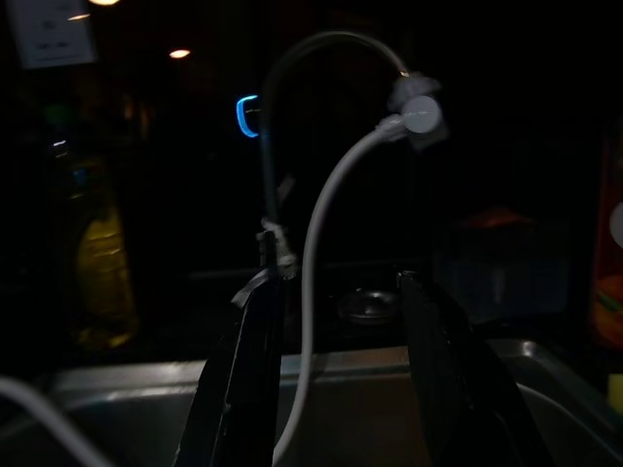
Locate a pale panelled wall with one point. There isn't a pale panelled wall in this view.
Is the spot at pixel [490, 295] more in the foreground than the spot at pixel [562, 365]? Yes or no? no
Tell me the distance between the tap seen at [421, 115] and the spot at pixel [553, 418]. Use millimetres. Reply in plain English. roughly 280 mm
Find a white hose. Give the pixel, then the depth in millimetres. [308, 273], 384 mm
Please report the distance between the lens and the spot at pixel [182, 377]. Use millimetres. Reply in plain English. The depth is 405 mm.
